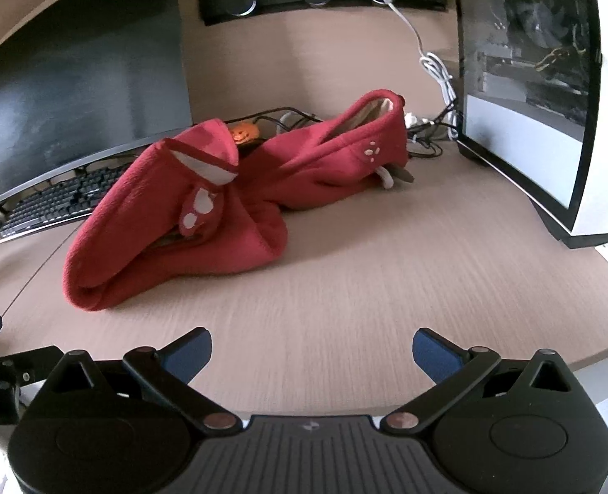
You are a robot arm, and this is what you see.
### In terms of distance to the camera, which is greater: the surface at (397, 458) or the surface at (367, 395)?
surface at (367, 395)

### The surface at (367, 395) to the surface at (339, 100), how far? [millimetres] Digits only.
463

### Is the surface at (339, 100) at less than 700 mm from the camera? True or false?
True

